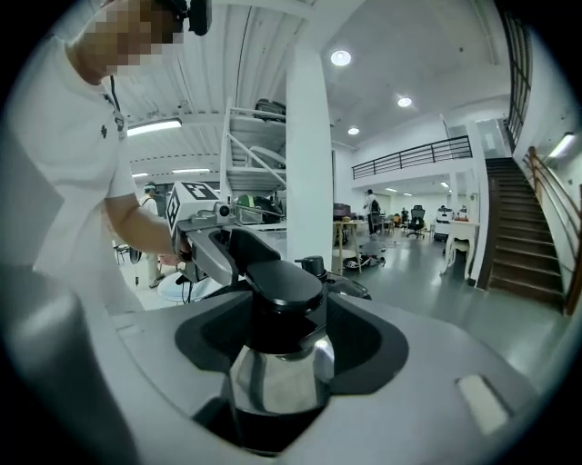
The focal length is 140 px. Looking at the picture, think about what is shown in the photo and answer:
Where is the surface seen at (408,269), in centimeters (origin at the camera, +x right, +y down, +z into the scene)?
(186.7, 66.9, 175.0)

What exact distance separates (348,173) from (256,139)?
733.7 centimetres

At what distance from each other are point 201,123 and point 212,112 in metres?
0.280

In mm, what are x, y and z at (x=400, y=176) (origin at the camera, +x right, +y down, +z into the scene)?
(4715, -2197, 4833)

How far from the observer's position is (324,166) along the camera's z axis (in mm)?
849

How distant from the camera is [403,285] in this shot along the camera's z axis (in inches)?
53.16

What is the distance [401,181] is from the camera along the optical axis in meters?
4.991

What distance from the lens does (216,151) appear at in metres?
3.343

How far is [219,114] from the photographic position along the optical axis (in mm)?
1847

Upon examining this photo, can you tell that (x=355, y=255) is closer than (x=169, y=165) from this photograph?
Yes

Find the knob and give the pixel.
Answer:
(314, 265)

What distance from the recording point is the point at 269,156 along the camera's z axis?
1.066 metres

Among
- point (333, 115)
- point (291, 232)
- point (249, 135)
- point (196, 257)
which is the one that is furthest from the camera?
point (333, 115)

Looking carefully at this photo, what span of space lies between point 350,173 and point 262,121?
7630 millimetres

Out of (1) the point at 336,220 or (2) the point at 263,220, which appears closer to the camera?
(2) the point at 263,220

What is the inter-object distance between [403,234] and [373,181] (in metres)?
3.140

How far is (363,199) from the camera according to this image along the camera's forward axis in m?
7.562

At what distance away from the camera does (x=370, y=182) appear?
6.336 m
